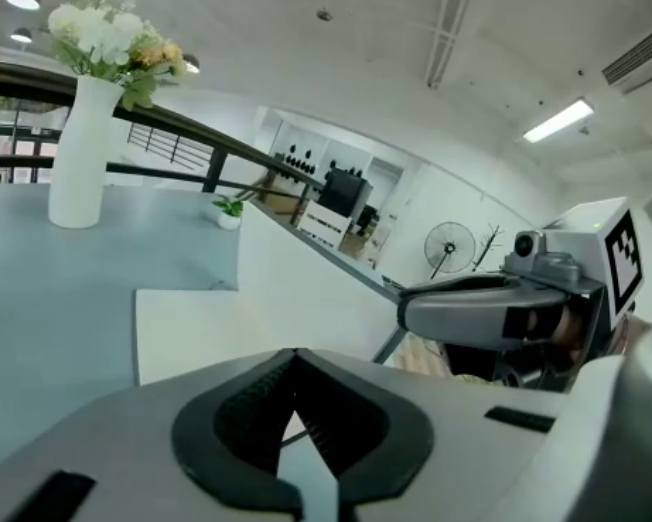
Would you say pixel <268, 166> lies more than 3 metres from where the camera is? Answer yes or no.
no
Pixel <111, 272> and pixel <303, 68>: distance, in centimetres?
Roughly 458.7 centimetres in a straight line.
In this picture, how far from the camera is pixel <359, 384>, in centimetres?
Close to 7.3 centimetres.
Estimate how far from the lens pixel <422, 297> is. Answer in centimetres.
13.0 centimetres from the camera.
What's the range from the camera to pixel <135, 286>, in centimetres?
Estimated at 20.2 centimetres.
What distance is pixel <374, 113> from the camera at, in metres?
3.137 metres, roughly.
